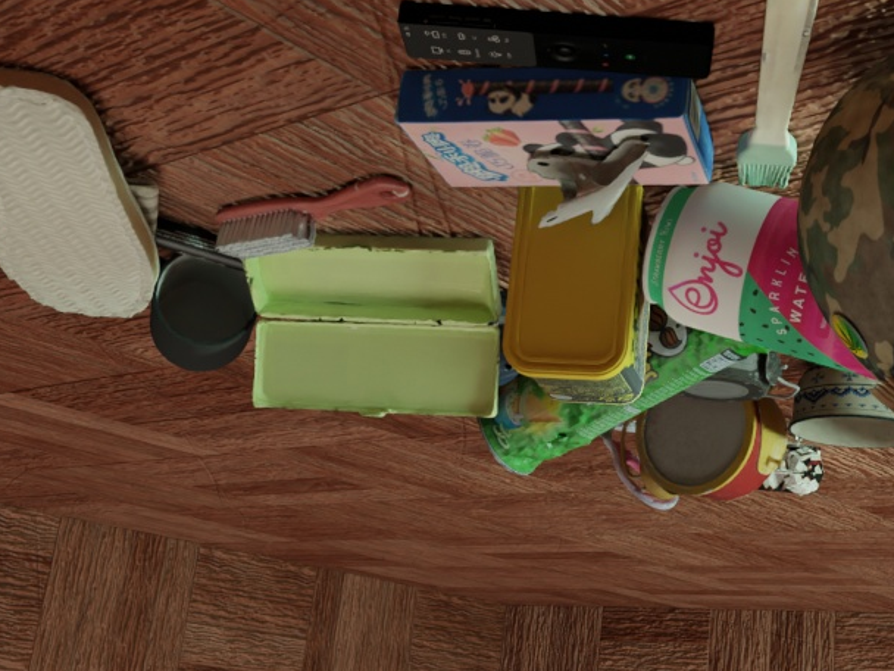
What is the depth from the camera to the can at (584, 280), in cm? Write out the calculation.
Edges: (630, 184), (620, 404)
True span across the view ≈ 13.3 cm
Span in the image = sqrt((630 - 620)^2 + (404 - 184)^2) = 220 px
Focal length ≈ 1350 px
Distance from the camera = focal length * true span / span in the image = 1350 * 13.3 / 220 = 81.6 cm
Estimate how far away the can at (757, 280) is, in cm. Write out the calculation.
Edges: (668, 196), (872, 377)
True span across the view ≈ 15.9 cm
Span in the image = sqrt((872 - 668)^2 + (377 - 196)^2) = 273 px
Distance from the camera = focal length * true span / span in the image = 1350 * 15.9 / 273 = 78.6 cm
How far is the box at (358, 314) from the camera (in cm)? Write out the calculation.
Edges: (255, 325), (499, 325)
True span across the view ≈ 17.6 cm
Span in the image = 499 - 255 = 244 px
Distance from the camera = focal length * true span / span in the image = 1350 * 17.6 / 244 = 97.4 cm
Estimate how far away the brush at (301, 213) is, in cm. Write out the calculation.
Edges: (216, 236), (410, 196)
True span across the view ≈ 13.1 cm
Span in the image = sqrt((410 - 216)^2 + (236 - 196)^2) = 198 px
Distance from the camera = focal length * true span / span in the image = 1350 * 13.1 / 198 = 89.3 cm
